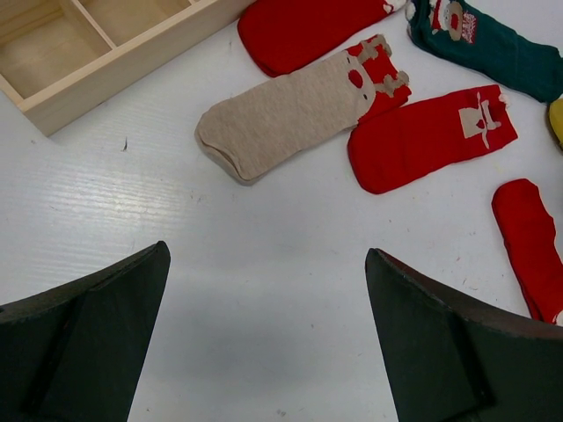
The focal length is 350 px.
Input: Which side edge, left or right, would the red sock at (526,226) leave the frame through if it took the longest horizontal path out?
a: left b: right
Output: a
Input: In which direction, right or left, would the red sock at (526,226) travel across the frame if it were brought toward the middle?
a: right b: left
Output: b
